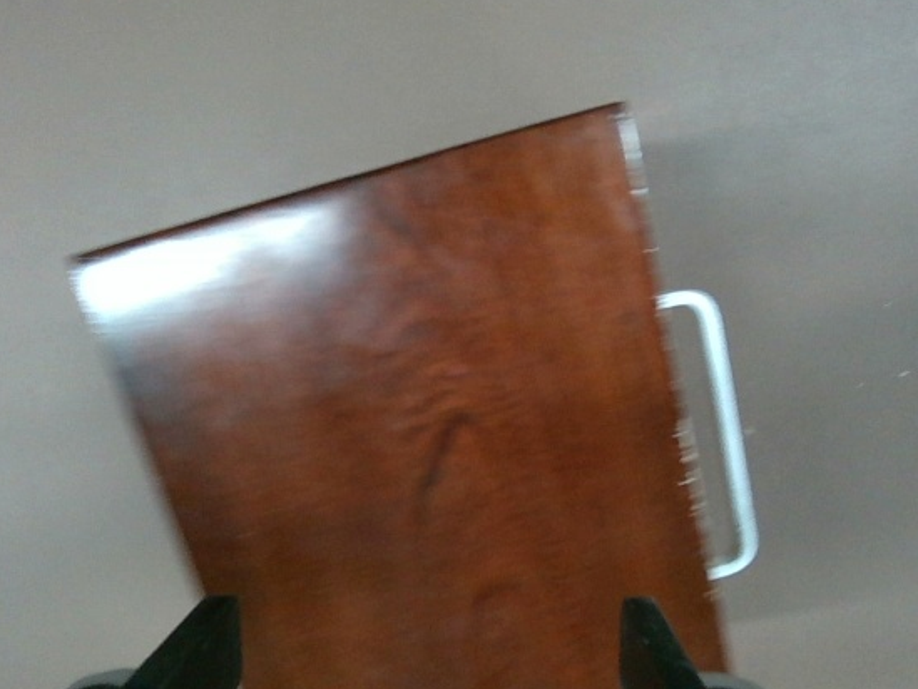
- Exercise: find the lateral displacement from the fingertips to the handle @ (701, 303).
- Best guess: 184 millimetres to the right.
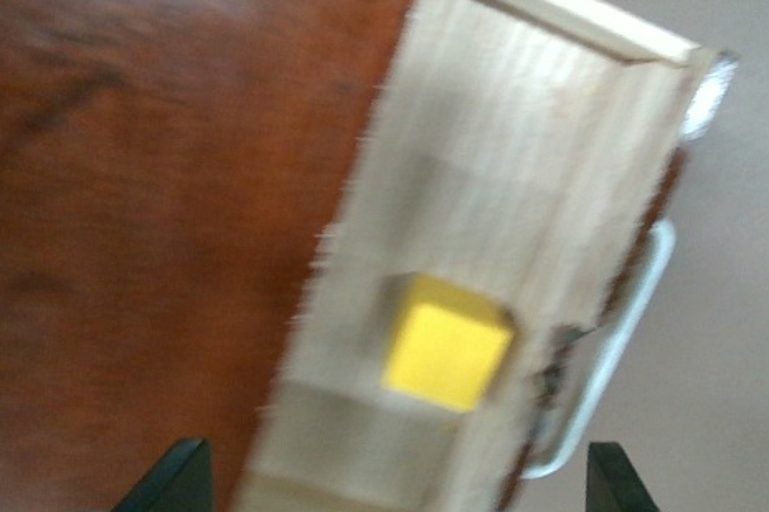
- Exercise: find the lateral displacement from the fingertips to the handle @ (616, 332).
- Best guess: 96 millimetres to the right.
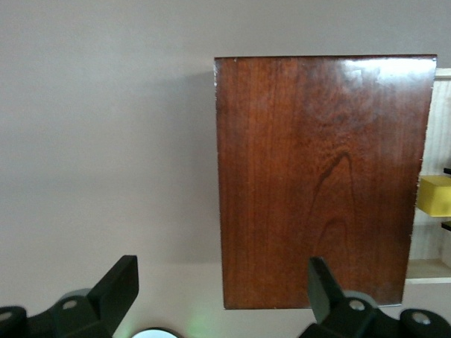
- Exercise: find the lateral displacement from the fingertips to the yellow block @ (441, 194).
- Best guess: 297 millimetres to the right.
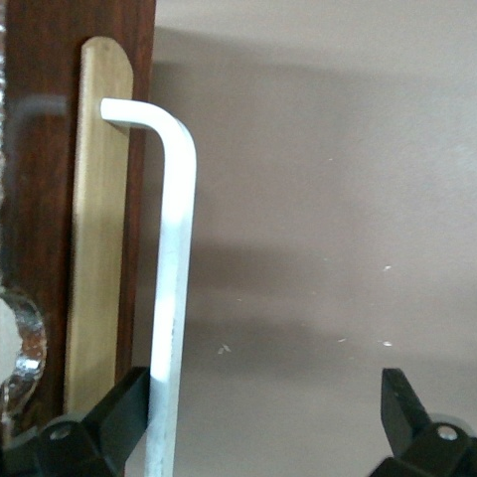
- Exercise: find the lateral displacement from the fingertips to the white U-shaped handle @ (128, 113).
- Best guess: 48 millimetres to the left.
